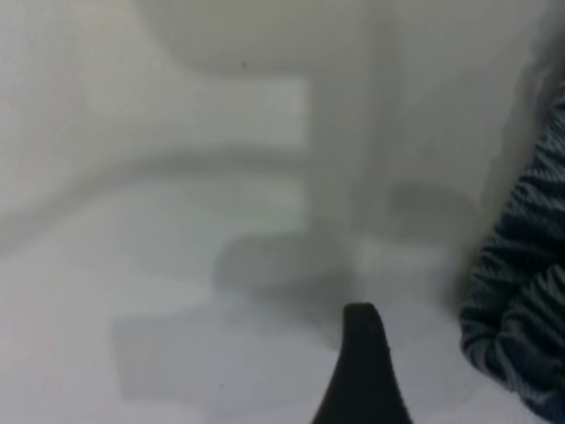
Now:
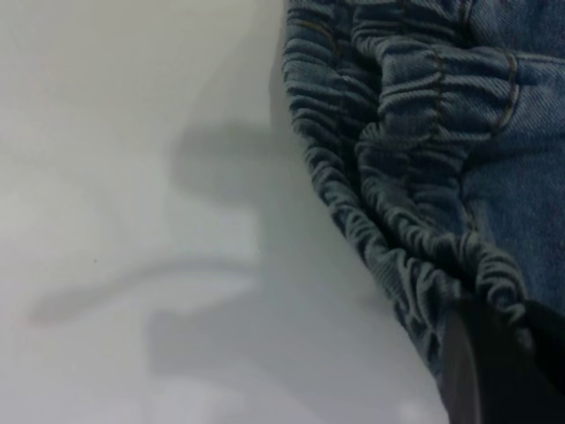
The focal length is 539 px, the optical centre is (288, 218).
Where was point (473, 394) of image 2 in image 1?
on the gripper
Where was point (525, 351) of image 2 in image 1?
on the gripper
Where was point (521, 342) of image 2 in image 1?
on the gripper
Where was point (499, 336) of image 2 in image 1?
on the gripper
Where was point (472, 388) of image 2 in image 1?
on the gripper
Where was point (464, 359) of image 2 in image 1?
on the gripper
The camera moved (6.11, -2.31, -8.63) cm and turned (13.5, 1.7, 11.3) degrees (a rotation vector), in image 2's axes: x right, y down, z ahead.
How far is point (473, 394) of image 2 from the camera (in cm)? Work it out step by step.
Same point in image 1: it moves with the camera, so can't triangulate
Depth by eye: about 9.0 cm
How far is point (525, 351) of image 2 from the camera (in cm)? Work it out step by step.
Same point in image 1: it moves with the camera, so can't triangulate
Depth by eye: about 10.2 cm
